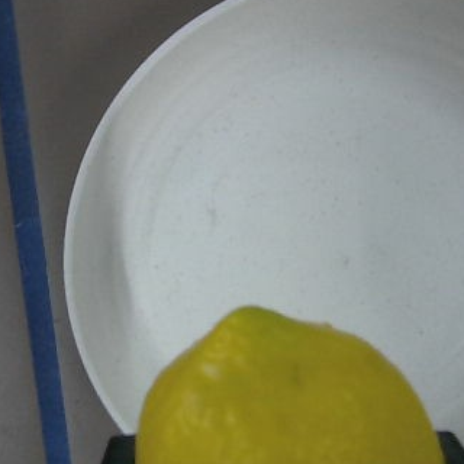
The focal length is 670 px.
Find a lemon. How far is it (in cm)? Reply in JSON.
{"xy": [290, 454], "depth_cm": 12.0}
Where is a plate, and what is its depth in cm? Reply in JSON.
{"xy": [361, 150], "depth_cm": 24.5}
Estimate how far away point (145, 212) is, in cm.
24.4
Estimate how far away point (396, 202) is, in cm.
24.9
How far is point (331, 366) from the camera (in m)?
0.132
